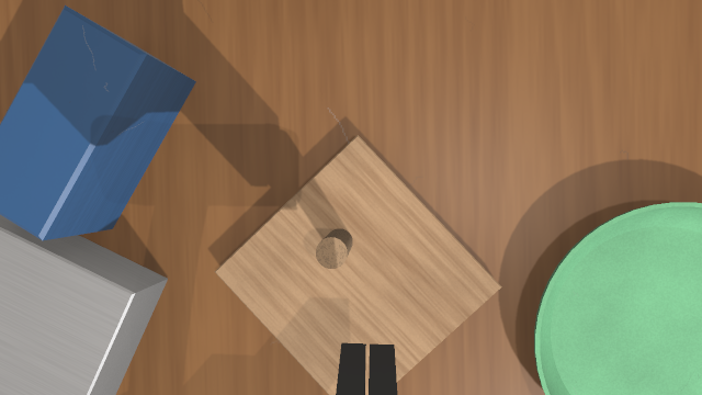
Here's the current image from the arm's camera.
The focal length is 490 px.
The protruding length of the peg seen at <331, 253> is 32 millimeters.
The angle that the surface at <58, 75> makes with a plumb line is 90°.
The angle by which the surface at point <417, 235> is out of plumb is 90°.
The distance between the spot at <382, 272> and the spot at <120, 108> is 111 millimeters.
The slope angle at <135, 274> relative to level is 90°.
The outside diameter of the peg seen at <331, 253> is 10 millimeters.
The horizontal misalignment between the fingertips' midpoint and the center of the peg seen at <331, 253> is 33 millimeters.
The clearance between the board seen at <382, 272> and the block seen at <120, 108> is 48 millimeters.
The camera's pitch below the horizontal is 86°.
